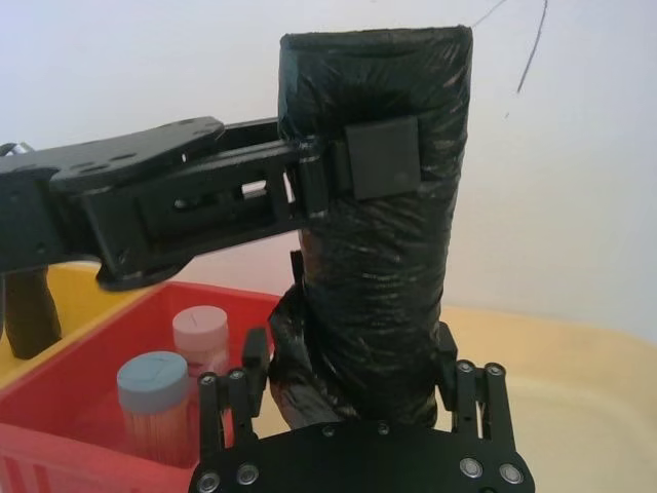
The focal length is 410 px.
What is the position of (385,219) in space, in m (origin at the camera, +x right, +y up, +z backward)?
(0.015, 0.007, -0.106)

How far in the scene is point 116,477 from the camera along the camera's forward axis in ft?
0.771

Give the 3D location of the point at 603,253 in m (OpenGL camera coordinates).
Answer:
(0.314, -0.008, -0.460)

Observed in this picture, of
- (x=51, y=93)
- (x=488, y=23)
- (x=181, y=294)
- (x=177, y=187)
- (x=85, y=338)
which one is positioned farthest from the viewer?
(x=51, y=93)

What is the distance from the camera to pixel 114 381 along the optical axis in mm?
396

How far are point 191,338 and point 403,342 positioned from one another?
278 millimetres

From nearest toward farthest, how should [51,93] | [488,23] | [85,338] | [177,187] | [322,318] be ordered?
[177,187]
[322,318]
[85,338]
[488,23]
[51,93]

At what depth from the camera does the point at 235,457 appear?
0.343 feet

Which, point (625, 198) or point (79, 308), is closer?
point (625, 198)

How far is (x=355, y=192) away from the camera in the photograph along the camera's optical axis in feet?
0.327

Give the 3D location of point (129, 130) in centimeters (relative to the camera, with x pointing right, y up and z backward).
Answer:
(-25.3, 14.6, -51.2)

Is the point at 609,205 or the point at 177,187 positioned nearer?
the point at 177,187

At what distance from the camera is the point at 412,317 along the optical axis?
4.85 inches

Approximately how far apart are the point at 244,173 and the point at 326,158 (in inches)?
0.78

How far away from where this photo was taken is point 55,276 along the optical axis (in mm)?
505

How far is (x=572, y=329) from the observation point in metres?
0.432

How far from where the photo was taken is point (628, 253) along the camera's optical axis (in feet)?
1.495

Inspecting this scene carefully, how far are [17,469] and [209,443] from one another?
24.8 centimetres

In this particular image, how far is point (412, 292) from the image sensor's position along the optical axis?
4.67 inches

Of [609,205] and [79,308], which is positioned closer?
[609,205]

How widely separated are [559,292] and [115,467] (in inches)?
18.78

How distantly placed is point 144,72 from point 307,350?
47.7 centimetres

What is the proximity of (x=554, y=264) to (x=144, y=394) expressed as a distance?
1.463 feet
